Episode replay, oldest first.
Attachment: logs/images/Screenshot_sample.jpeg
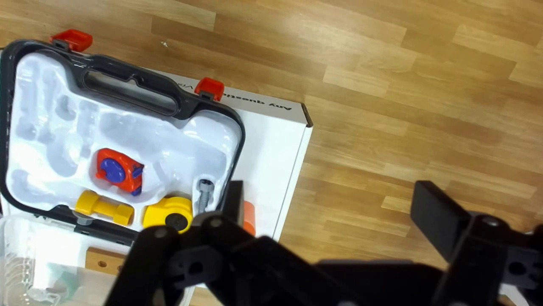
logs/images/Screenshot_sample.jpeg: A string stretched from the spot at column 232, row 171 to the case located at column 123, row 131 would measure fourteen centimetres.
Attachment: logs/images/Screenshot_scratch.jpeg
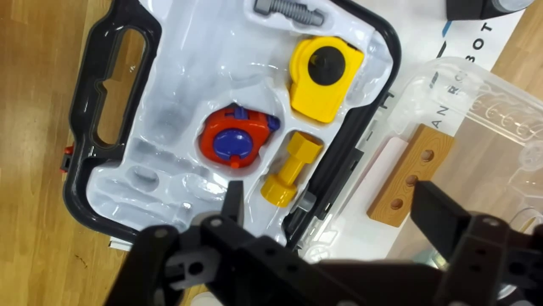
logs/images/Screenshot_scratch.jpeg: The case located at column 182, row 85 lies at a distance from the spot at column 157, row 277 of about twenty-two centimetres.
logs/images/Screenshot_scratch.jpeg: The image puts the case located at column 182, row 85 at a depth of twenty-eight centimetres.
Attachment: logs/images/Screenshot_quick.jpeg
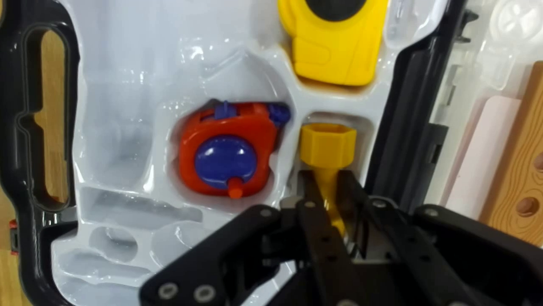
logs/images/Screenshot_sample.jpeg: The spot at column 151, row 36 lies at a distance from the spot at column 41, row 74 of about seventeen centimetres.
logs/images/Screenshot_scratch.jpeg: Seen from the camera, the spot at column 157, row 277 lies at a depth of nine centimetres.
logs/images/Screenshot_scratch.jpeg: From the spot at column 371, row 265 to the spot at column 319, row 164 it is eighteen centimetres.
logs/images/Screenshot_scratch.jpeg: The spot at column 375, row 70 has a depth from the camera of twenty-five centimetres.
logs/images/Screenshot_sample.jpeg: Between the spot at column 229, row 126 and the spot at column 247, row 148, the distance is seven centimetres.
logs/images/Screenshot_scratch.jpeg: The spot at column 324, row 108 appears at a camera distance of twenty-five centimetres.
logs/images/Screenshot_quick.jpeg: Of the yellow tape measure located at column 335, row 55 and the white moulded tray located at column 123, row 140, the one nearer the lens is the yellow tape measure.
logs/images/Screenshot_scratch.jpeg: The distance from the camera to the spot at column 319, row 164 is twenty-eight centimetres.
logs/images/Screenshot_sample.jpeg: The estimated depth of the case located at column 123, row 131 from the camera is thirty-nine centimetres.
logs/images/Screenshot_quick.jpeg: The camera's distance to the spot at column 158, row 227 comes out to eighteen centimetres.
